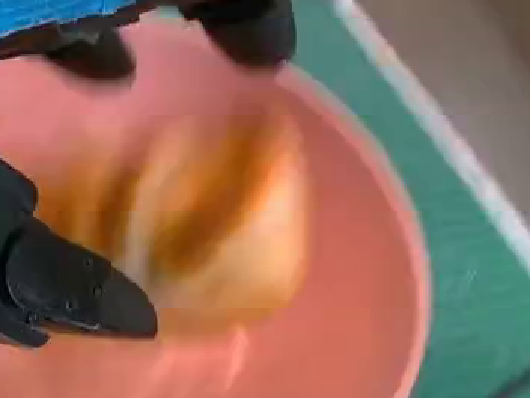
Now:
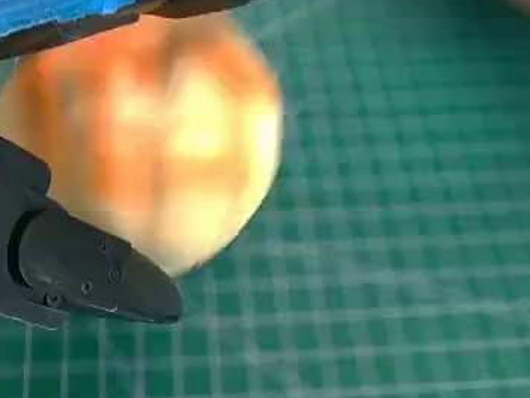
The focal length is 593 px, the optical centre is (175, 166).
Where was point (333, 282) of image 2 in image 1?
out of view
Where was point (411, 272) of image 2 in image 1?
out of view
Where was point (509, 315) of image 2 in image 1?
out of view
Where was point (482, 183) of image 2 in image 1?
out of view
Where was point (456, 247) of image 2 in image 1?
out of view
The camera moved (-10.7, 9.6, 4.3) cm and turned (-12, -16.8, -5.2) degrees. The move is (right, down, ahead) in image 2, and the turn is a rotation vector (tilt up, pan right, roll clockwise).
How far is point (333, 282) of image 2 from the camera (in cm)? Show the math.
Match in image 1: out of view, so can't triangulate
Depth by eye: about 16.1 cm
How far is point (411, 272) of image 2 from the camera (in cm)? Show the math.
Match in image 1: out of view, so can't triangulate
Depth by eye: about 16.2 cm
